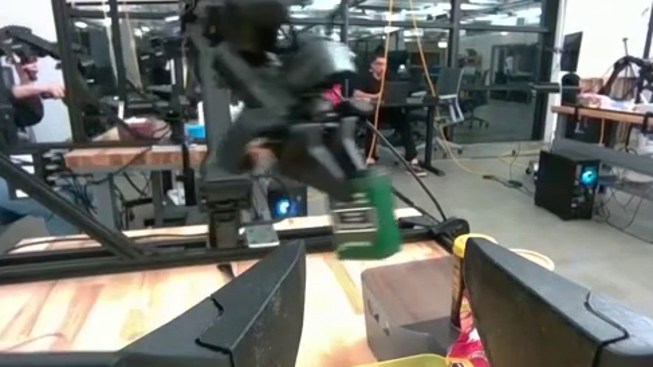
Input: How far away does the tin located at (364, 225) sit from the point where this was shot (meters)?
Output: 0.38 m
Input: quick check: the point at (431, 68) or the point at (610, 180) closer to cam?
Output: the point at (610, 180)
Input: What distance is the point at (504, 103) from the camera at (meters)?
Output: 5.31 m
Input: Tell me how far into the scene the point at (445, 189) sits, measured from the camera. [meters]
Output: 4.39 m
